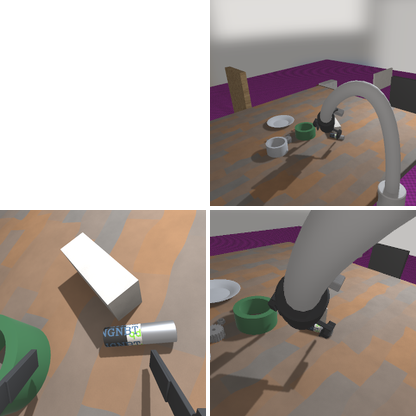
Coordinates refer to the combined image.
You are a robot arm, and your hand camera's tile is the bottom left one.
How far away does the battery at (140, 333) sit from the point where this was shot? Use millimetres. 131 millimetres
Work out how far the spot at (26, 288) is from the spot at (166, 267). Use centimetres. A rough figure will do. 22 centimetres
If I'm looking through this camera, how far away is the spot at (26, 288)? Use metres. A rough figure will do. 0.24 metres
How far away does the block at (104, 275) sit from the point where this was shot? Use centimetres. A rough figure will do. 14 centimetres
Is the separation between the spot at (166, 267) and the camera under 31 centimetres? yep
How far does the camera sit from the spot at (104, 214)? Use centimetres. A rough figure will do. 25 centimetres
